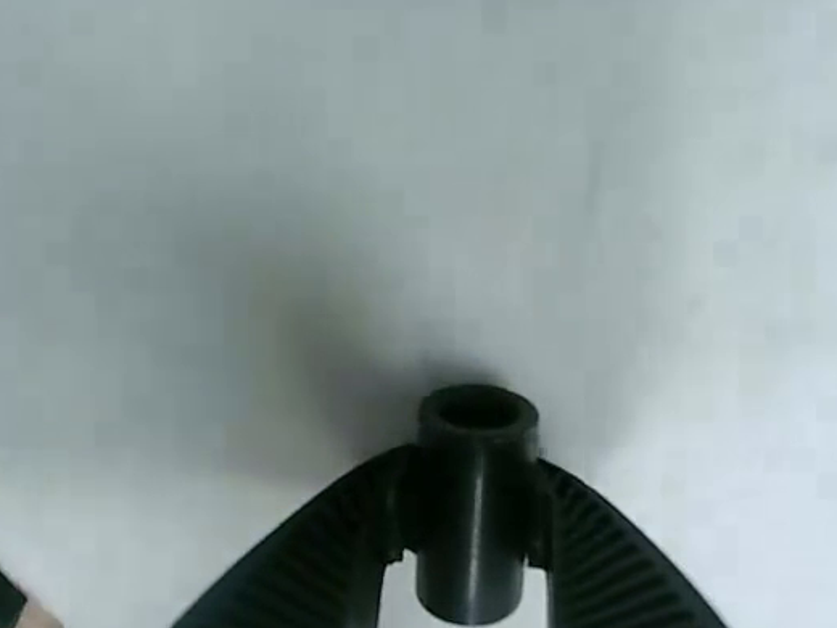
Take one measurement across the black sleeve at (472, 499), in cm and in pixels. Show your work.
Physical size ≈ 4.5 cm
Edge pixels: (472, 384), (472, 625)
Size in the image = 625 - 384 = 241 px
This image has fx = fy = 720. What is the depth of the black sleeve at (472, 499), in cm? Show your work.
Depth = focal length · physical size / size in the image = 720 · 4.5 / 241 = 13.4 cm
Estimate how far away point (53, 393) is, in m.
0.144
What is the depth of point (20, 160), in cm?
12.5
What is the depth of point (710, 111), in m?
0.125
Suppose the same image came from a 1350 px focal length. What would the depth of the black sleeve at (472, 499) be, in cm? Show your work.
Depth = focal length · physical size / size in the image = 1350 · 4.5 / 241 = 25.2 cm
